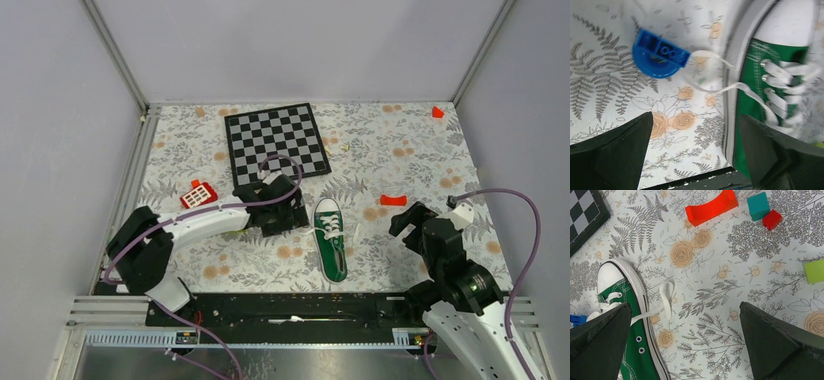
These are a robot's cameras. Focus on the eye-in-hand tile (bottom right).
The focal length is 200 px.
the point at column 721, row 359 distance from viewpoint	0.296 m.
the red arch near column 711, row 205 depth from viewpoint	0.316 m.
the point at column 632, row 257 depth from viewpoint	0.376 m.
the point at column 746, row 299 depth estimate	0.290 m.
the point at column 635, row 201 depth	0.387 m.
